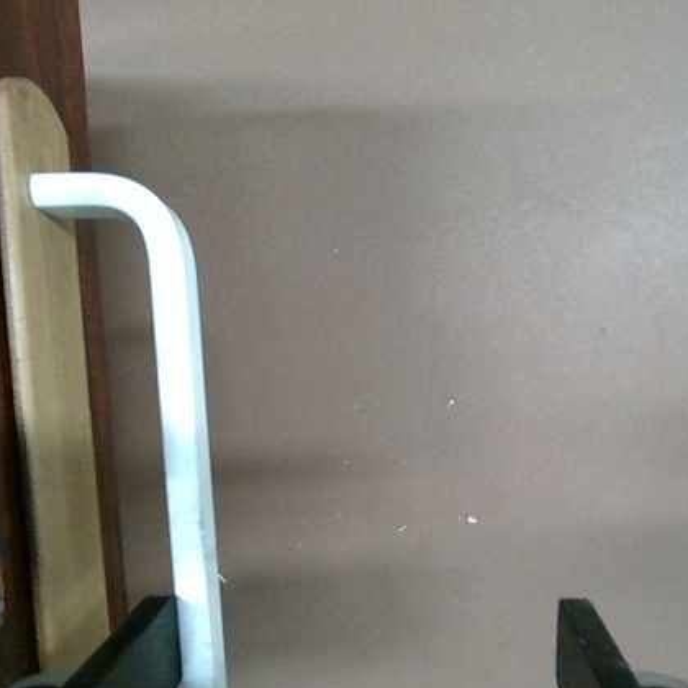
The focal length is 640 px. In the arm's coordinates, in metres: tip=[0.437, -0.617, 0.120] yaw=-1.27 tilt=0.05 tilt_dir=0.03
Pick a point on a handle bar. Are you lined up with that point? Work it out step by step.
Handle bar: pixel (187, 461)
Spot straight below the gripper: (385, 525)
Gap right in the image ≈ -0.039 m
Gap up in the image ≈ 0.051 m
Image right, in the arm's axes = (cos(yaw), sin(yaw)) = (cos(-1.27), sin(-1.27)) = (0.296, -0.955)
Image up, in the arm's axes = (-sin(yaw), cos(yaw)) = (0.955, 0.296)
Move = gap right · image right + gap up · image up = -0.039 · (0.296, -0.955) + 0.051 · (0.955, 0.296) = (0.037, 0.052) m
New position = tip + move = (0.437, -0.617) + (0.037, 0.052) = (0.474, -0.565) m
Distance to move = √(0.037² + 0.052²) = 0.064 m
Lined up (within 0.02 m)? 0.064 ≥ 0.02, so no
